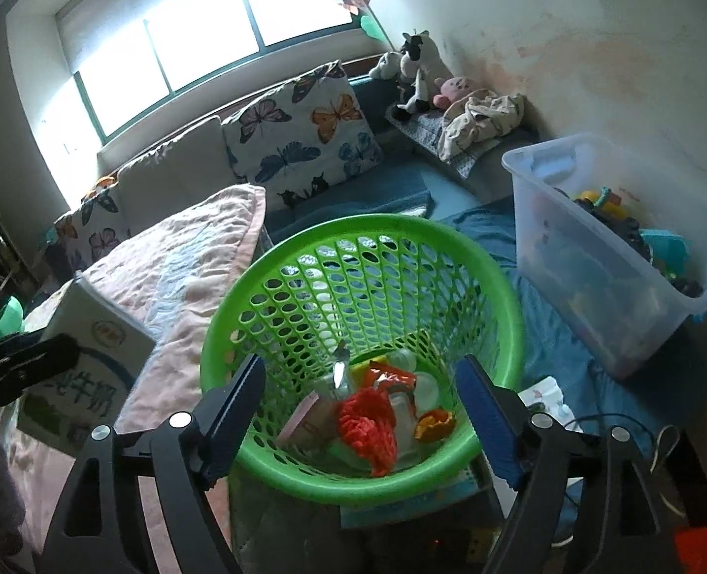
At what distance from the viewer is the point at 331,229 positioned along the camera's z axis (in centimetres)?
32.2

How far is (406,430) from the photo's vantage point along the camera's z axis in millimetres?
288

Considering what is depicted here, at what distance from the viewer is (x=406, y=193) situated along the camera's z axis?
0.940 meters

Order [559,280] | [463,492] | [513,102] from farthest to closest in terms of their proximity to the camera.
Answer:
[513,102] → [559,280] → [463,492]

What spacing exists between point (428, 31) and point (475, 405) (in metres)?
1.304

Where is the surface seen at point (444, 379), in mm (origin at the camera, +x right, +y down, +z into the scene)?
(126, 129, 396)

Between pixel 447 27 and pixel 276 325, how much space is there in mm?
1180

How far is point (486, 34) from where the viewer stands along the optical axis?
0.630 meters

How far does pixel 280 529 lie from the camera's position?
18.6 centimetres

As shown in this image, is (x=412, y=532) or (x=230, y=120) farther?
(x=230, y=120)

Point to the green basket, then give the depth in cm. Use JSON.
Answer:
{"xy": [500, 276], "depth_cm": 22.6}

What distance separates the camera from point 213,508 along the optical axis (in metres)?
0.154

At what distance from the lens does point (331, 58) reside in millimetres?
1495

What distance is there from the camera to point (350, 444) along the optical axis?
21.0cm

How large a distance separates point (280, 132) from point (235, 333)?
99.3 cm

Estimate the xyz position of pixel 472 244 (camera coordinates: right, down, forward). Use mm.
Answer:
(107, -38, 257)

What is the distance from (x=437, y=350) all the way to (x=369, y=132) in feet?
3.319

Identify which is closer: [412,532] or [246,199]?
[412,532]
